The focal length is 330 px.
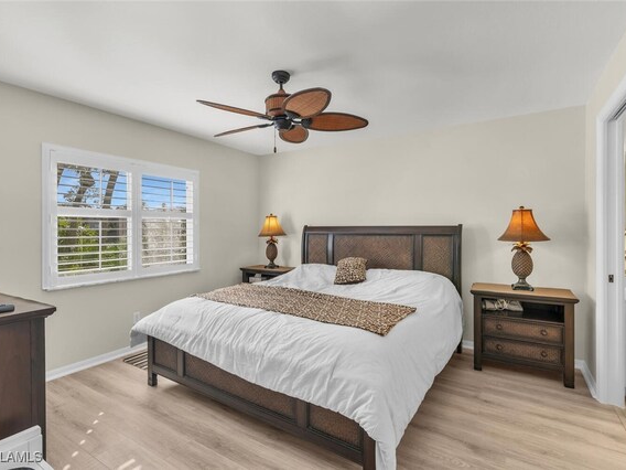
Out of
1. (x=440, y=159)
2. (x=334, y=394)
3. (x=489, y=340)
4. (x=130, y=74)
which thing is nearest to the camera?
(x=334, y=394)

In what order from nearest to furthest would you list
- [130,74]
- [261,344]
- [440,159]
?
[261,344] → [130,74] → [440,159]

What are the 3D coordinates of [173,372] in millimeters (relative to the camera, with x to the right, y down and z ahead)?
(-1093, 1078, 2613)

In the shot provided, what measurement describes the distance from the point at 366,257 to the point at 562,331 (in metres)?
1.97

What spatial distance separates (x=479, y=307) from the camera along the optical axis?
302cm

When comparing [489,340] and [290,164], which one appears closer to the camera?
[489,340]

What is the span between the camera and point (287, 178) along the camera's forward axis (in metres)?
4.86

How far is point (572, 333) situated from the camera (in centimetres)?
265

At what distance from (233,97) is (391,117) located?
157 centimetres

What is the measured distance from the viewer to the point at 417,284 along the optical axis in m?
3.17

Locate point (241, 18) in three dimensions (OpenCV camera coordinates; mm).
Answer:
(-394, -1203, 1841)

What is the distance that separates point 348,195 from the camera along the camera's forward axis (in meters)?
4.30

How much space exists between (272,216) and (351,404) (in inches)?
130

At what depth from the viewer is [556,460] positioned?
1820 millimetres

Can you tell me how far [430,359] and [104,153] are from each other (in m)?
3.44

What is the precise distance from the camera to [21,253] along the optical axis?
2.76m

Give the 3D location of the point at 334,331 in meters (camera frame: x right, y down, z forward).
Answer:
(0.13, 0.58, 2.00)

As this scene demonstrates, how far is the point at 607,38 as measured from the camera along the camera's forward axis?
1959 mm

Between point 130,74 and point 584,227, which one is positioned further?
point 584,227

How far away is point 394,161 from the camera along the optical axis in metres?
3.97

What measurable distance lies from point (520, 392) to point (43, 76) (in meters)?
4.45

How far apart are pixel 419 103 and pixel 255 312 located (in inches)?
91.7
